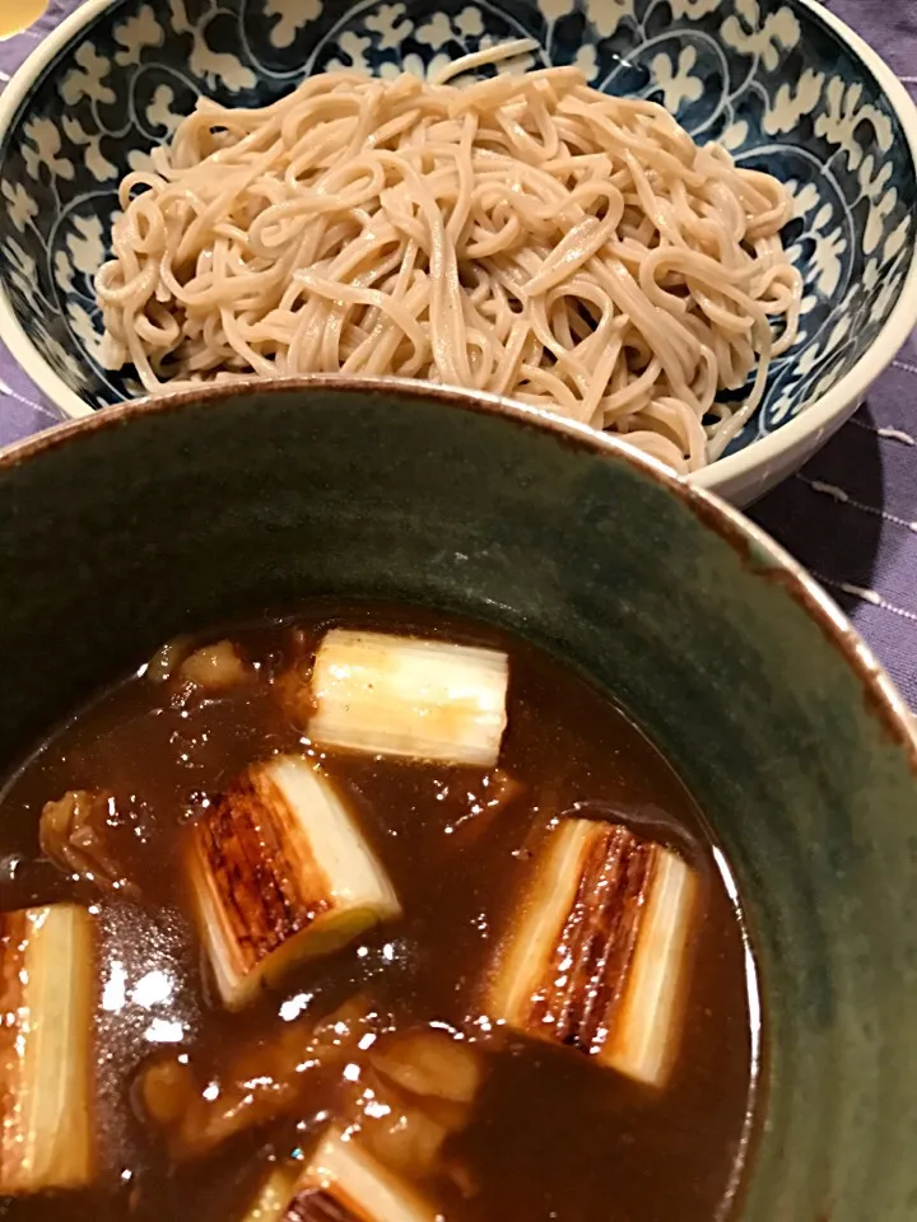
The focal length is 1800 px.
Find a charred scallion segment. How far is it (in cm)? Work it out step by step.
Position in the image: (600, 948)
Endpoints: (600, 1060), (603, 824)
Size in pixels = √((603 - 600)² + (1060 - 824)²) = 236 px
Real size ≈ 3.7 cm
Depth = focal length × real size / size in pixels = 1800 × 3.7 / 236 = 28.2 cm
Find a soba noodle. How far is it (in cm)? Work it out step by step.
Position in the image: (459, 252)
Endpoints: (117, 222), (800, 283)
Size in pixels = √((800 - 117)² + (283 - 222)²) = 686 px
Real size ≈ 16.0 cm
Depth = focal length × real size / size in pixels = 1800 × 16.0 / 686 = 42.0 cm
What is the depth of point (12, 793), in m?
0.302
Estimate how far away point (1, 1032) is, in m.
0.271
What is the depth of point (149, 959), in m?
0.282
